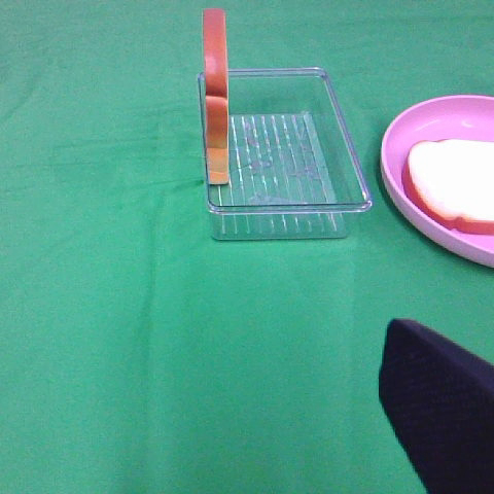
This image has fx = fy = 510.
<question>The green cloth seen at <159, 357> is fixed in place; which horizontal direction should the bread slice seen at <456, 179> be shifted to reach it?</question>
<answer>left</answer>
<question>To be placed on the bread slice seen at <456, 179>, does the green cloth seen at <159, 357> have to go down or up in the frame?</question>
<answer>up</answer>
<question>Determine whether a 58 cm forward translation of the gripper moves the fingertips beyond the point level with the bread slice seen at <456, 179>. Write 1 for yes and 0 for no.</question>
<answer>1</answer>
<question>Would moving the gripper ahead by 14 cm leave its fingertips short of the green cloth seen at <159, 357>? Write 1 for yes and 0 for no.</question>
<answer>1</answer>
